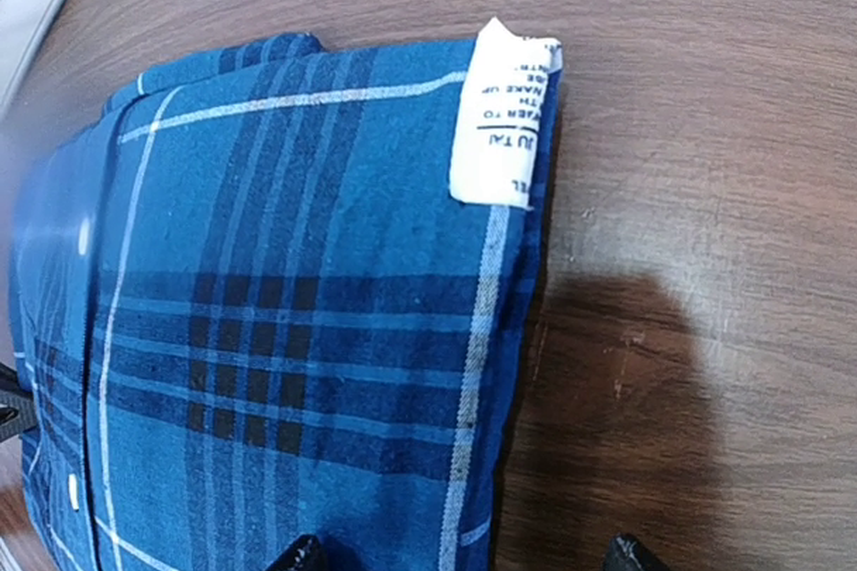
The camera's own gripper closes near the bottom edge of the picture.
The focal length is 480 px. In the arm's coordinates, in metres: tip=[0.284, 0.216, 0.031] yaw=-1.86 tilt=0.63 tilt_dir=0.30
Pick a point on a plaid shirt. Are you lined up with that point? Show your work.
Plaid shirt: at (268, 326)
Going straight down, the gripper lands at: (465, 566)
Error right in the picture ≈ -0.039 m
Error up in the picture ≈ 0.052 m
Picture right, in the arm's axes = (cos(yaw), sin(yaw)) = (cos(-1.86), sin(-1.86)) = (-0.285, -0.958)
Picture up, in the arm's axes = (-sin(yaw), cos(yaw)) = (0.958, -0.285)
Move = error right · picture right + error up · picture up = -0.039 · (-0.285, -0.958) + 0.052 · (0.958, -0.285) = (0.061, 0.023) m
Goal = tip + move = (0.284, 0.216) + (0.061, 0.023) = (0.345, 0.239) m
Length of the move = √(0.061² + 0.023²) = 0.065 m
Lined up (within 0.02 m)? 0.065 ≥ 0.02, so no
